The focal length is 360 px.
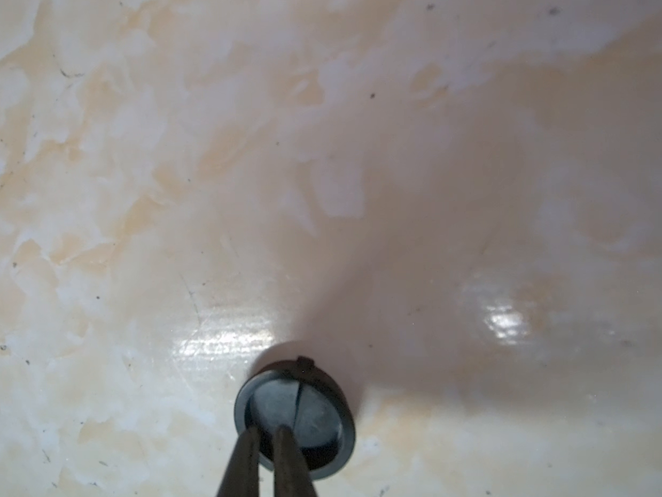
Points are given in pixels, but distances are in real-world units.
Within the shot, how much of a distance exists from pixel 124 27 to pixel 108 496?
168mm

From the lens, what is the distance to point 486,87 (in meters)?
0.092

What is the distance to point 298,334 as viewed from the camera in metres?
0.112

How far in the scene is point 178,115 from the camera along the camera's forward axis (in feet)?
0.321

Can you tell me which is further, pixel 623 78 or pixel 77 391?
pixel 77 391

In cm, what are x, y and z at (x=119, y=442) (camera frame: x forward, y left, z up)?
(13.1, 8.5, -7.2)

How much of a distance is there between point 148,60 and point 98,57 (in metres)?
0.016

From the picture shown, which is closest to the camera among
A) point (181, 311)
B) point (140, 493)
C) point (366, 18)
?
point (366, 18)

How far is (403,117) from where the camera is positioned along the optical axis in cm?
9.5

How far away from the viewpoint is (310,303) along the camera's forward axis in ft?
0.359

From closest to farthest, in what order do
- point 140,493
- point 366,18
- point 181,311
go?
point 366,18, point 181,311, point 140,493

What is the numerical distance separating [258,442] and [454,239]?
0.231ft

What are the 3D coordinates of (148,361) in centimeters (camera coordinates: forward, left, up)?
(12.0, 6.6, -3.8)

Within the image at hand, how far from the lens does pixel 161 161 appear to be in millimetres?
101

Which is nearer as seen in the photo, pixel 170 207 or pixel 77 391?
pixel 170 207

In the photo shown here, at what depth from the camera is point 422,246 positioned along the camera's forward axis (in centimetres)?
10.3

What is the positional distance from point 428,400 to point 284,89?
0.305 ft

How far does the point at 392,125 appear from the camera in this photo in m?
0.095

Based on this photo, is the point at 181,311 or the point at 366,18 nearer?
the point at 366,18

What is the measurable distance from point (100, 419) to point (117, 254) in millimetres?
67

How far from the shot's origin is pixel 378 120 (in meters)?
0.095

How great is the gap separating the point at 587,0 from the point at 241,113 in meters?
0.080

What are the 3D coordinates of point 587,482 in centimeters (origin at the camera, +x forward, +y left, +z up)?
(11.7, -7.0, -6.1)
